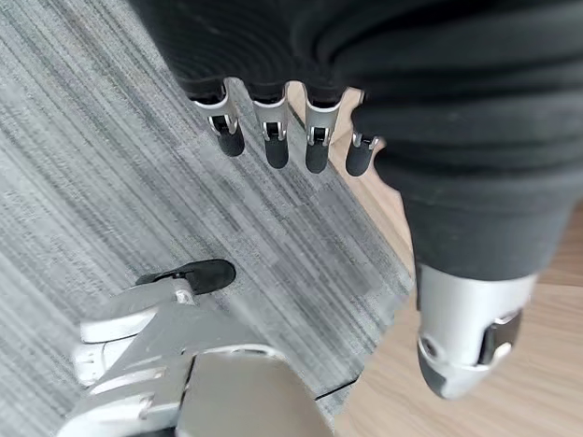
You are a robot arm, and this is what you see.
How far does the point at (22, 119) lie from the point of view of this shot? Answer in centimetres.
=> 51.9 cm from the camera.
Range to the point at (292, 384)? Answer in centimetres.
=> I'd say 11.8 cm.
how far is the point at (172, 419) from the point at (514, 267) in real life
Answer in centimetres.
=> About 11.5 cm.
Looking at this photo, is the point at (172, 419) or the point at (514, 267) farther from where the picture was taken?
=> Farther: the point at (172, 419)
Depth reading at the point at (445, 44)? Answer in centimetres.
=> Its depth is about 4.7 cm.
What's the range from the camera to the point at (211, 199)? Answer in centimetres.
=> Its depth is about 61.2 cm.
